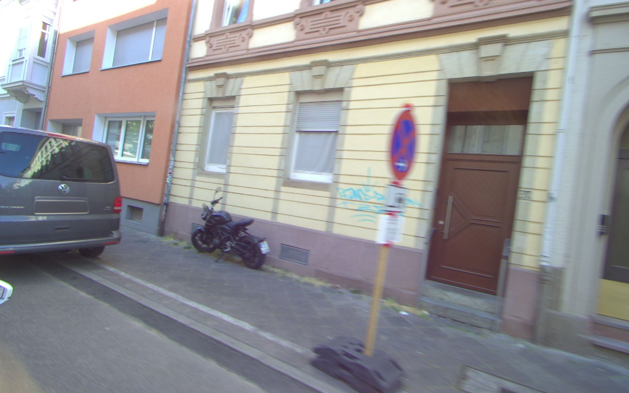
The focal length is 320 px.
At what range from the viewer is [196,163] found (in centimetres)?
790

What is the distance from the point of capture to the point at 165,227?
26.9 feet

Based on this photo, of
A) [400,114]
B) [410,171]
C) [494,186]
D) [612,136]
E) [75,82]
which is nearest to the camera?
[400,114]

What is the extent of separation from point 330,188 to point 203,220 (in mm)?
2613

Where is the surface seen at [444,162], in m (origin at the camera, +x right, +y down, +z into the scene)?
(2.19, -0.71, 5.54)

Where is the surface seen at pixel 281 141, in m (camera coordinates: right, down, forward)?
(-0.71, -1.25, 6.60)

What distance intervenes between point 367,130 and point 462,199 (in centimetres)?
194

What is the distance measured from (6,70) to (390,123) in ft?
57.6

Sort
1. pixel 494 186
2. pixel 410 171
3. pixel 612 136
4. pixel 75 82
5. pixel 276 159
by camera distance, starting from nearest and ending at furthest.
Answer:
pixel 410 171
pixel 612 136
pixel 494 186
pixel 276 159
pixel 75 82

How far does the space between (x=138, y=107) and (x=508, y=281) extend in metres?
9.76

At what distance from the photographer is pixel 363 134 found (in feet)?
18.6

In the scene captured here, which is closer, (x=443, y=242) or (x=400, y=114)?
(x=400, y=114)

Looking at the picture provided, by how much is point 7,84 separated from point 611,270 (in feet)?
63.6

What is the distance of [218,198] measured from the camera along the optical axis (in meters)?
7.41

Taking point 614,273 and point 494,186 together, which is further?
point 494,186

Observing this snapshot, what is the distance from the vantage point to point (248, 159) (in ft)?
23.1

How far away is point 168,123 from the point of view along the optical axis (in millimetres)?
8368

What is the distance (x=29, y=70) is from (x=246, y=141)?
11123mm

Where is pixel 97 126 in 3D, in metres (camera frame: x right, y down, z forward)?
(-7.06, -2.47, 10.46)

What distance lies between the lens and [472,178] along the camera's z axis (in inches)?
210

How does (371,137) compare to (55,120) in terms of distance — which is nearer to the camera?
(371,137)

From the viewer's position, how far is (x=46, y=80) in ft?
41.4

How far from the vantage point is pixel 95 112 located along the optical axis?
10298 millimetres
